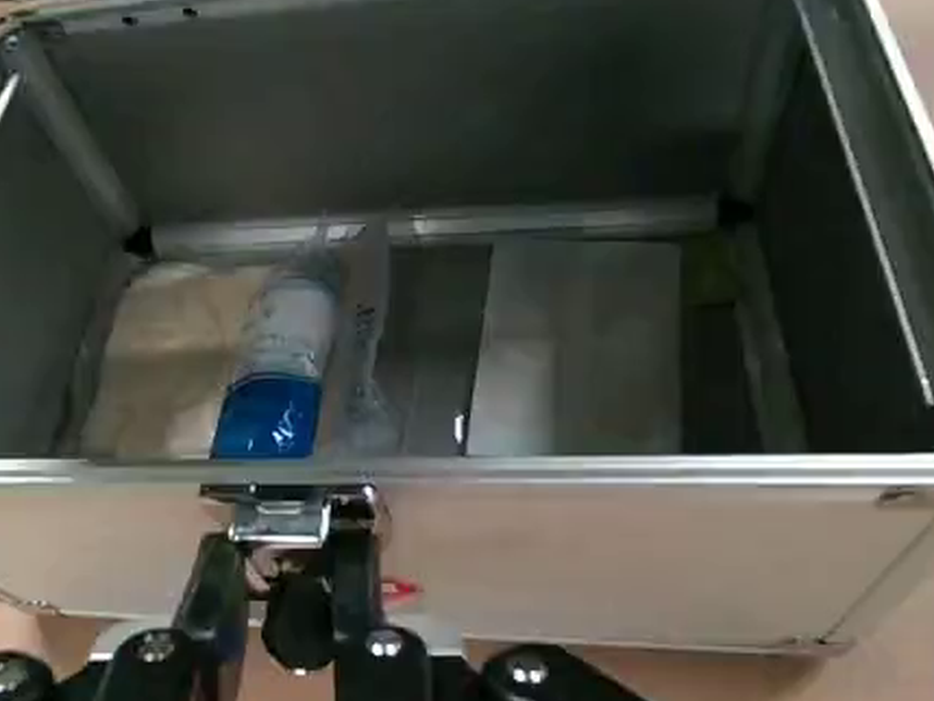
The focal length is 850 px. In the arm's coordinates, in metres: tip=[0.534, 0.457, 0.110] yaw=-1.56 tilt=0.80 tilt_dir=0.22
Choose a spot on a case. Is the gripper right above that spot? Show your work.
Case: pixel (517, 7)
Where the gripper would land: (296, 577)
Offset right in the image ≈ 0.062 m
Offset up in the image ≈ 0.162 m
Image right, in the arm's axes = (cos(yaw), sin(yaw)) = (cos(-1.56), sin(-1.56)) = (0.011, -1.000)
Image up, in the arm's axes = (-sin(yaw), cos(yaw)) = (1.000, 0.011)
Move = offset right · image right + offset up · image up = 0.062 · (0.011, -1.000) + 0.162 · (1.000, 0.011) = (0.163, -0.060) m
Target = tip + move = (0.534, 0.457) + (0.163, -0.060) = (0.697, 0.397) m
Length of the move = √(0.163² + (-0.060)²) = 0.174 m
Lined up (within 0.02 m)? 0.174 ≥ 0.02, so no
